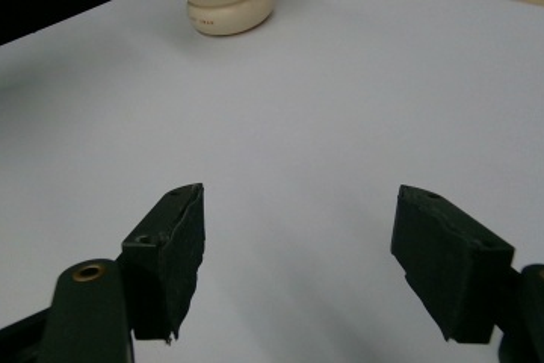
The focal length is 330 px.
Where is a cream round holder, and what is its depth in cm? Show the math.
Pixel: (219, 17)
Edges: (191, 18), (265, 18)
Apparent size = 265 - 191 = 74 px
Actual size ≈ 8.1 cm
Distance from the camera = focal length · actual size / apparent size = 330 · 8.1 / 74 = 36.1 cm
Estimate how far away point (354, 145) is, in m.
0.23
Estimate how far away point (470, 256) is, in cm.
6.8
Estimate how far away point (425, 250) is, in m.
0.08
